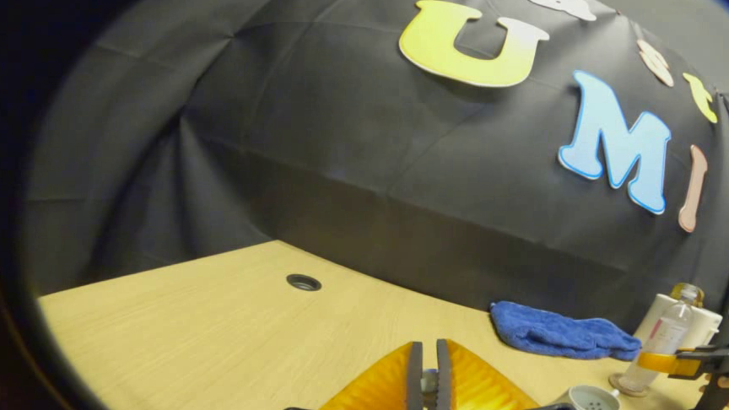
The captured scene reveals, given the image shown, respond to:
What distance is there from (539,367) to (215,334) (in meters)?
0.431

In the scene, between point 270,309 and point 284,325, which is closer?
point 284,325

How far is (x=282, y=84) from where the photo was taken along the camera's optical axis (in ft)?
1.799

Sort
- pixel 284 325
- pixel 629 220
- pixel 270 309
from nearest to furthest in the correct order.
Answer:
pixel 284 325, pixel 270 309, pixel 629 220

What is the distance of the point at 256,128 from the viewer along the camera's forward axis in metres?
0.559

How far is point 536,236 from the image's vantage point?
0.466 m

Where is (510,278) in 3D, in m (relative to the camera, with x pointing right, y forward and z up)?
(0.300, 0.483, -0.175)

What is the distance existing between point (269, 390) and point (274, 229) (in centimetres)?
46.8

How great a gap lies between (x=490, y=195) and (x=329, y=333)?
0.406m

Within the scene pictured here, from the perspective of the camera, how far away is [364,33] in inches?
20.73

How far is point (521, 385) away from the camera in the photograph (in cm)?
22.0

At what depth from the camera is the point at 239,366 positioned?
6.99 inches

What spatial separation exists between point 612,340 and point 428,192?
1.783 feet

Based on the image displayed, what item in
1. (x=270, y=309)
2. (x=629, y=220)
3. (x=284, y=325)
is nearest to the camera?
(x=284, y=325)

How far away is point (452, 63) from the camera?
49.2cm

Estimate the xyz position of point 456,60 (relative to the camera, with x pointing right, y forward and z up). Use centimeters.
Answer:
(17.9, 49.2, 37.0)

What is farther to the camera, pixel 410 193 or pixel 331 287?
pixel 410 193

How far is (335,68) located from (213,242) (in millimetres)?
528

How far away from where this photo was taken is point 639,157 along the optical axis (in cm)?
39.6

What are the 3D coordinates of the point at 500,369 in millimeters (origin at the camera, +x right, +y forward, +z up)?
(169, 260, -250)

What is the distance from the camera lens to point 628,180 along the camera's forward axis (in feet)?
1.335

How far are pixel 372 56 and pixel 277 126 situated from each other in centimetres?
27.1

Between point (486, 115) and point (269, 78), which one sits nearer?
point (486, 115)
